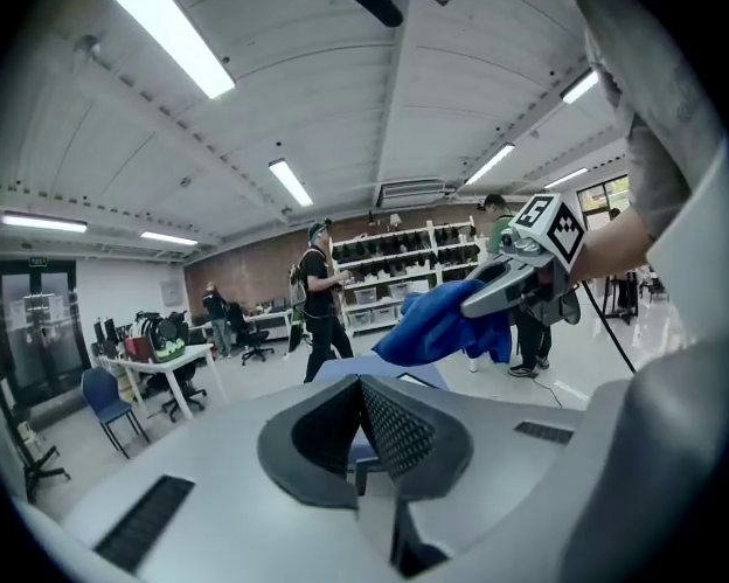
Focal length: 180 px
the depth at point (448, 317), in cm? 20.3cm
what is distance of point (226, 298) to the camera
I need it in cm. 381.0cm
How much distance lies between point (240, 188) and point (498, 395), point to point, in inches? 149.5in
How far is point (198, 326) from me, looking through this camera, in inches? 131.9in
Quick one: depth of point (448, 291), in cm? 20.7cm
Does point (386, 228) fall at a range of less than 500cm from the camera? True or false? true
